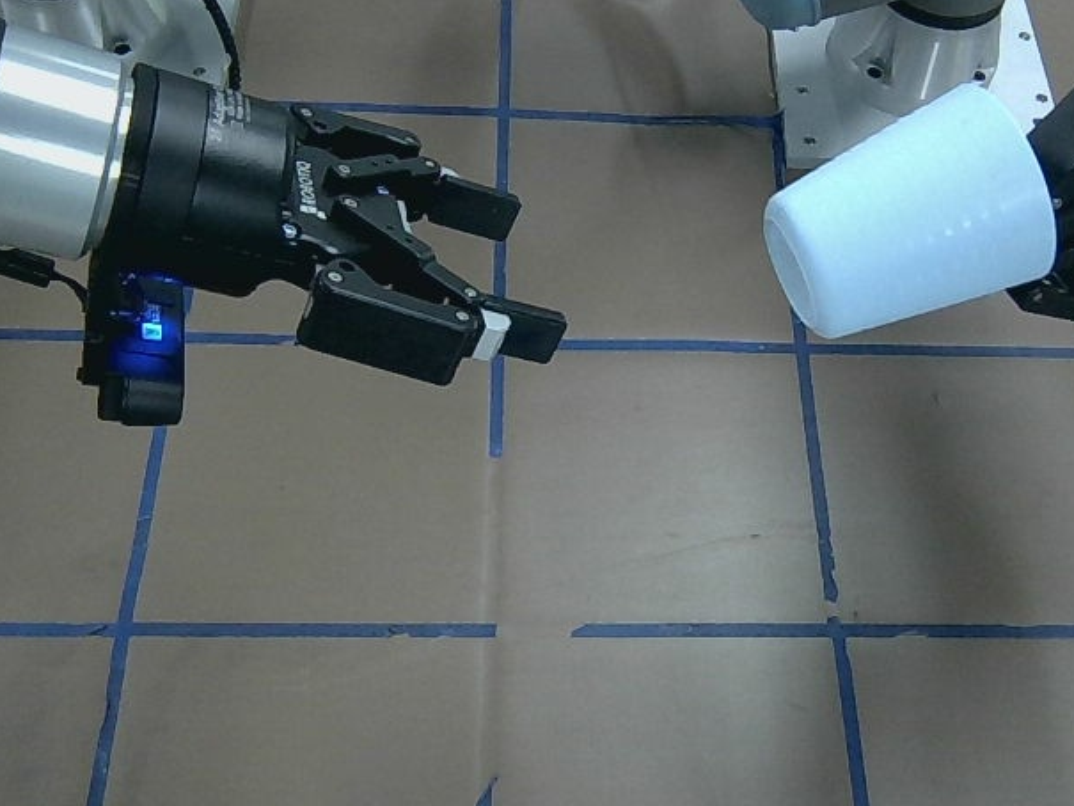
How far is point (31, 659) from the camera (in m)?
0.829
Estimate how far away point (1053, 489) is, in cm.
93.0
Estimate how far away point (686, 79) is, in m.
1.112
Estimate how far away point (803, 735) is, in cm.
82.4
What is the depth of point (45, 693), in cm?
81.3
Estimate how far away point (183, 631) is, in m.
0.840
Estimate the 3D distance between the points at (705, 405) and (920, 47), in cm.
37.9
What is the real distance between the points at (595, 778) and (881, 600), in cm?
23.9
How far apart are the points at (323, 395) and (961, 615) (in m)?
0.495
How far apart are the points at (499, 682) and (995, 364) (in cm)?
46.9
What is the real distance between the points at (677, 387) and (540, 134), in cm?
28.4
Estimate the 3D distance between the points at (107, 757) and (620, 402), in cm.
43.4
